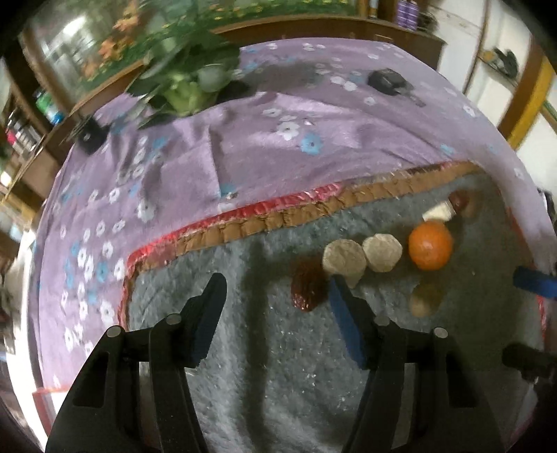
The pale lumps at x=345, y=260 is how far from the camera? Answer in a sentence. The distance from the camera to the pale lumps at x=345, y=260 is 12.2 centimeters.
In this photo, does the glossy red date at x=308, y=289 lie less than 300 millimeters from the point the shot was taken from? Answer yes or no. Yes
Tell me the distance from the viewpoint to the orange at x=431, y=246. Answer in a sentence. In camera coordinates, the orange at x=431, y=246 has a depth of 10.8 centimeters.
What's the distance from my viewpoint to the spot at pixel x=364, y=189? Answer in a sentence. From the viewpoint of this photo, the spot at pixel x=364, y=189 is 15.3 centimeters away.
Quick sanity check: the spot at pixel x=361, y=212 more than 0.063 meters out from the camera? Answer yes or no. Yes
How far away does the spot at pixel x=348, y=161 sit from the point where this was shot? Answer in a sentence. From where the picture was taken, the spot at pixel x=348, y=161 is about 17.2 centimeters away.
